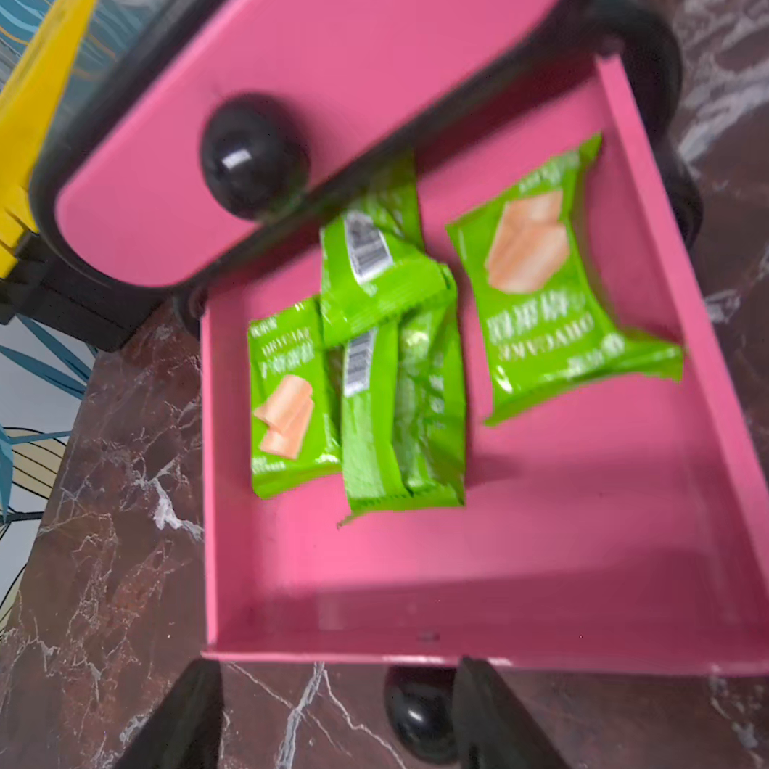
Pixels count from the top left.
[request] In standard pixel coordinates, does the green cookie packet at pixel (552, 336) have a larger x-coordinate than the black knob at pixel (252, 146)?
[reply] Yes.
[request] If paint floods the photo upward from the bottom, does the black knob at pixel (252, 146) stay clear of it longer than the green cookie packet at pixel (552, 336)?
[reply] Yes.
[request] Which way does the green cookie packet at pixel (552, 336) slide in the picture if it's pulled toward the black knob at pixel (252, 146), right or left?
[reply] Left.
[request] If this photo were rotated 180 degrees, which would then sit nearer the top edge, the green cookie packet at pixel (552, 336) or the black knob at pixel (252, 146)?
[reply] The green cookie packet.
